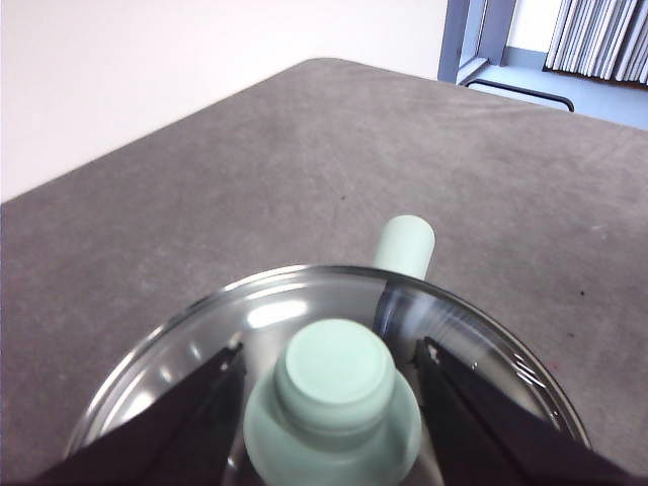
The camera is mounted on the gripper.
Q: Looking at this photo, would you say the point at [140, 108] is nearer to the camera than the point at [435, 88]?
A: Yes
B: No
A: A
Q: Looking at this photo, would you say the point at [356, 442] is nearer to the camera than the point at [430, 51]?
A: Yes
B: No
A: A
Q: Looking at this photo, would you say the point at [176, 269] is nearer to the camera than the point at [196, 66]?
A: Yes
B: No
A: A
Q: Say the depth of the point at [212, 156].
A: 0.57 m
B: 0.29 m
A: A
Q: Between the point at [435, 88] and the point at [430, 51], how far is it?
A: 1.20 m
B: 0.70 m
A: B
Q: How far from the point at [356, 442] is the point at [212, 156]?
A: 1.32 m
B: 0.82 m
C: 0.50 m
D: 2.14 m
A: C
